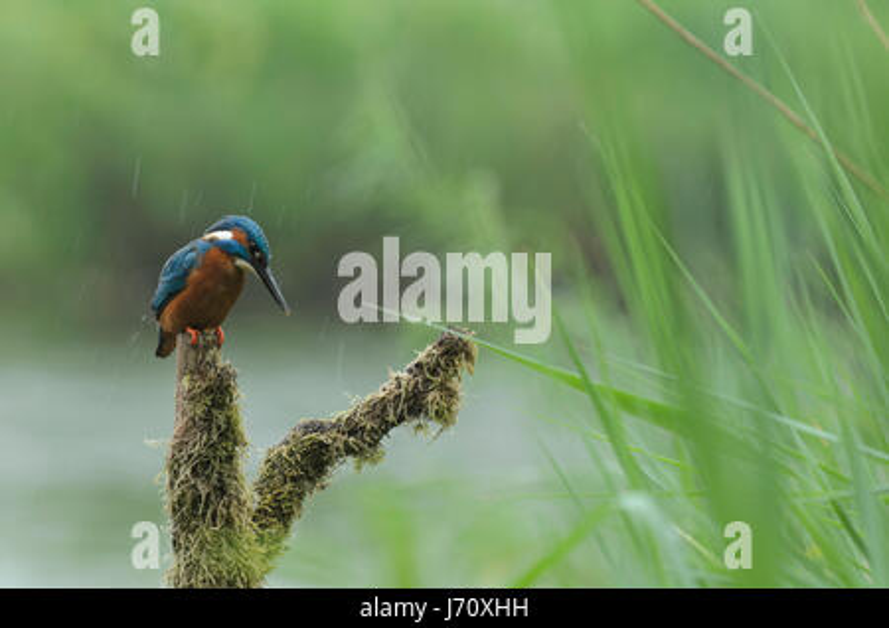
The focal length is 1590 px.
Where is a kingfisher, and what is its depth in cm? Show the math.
Pixel: (210, 279)
Edge pixels: (155, 354), (259, 228)
Apparent size = sqrt((259 - 155)^2 + (354 - 228)^2) = 163 px
Real size: about 10.8 cm
Depth = focal length * real size / apparent size = 1590 * 10.8 / 163 = 105.3 cm
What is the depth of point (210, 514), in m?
0.982
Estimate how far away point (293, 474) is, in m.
1.046
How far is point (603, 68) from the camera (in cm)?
63.9
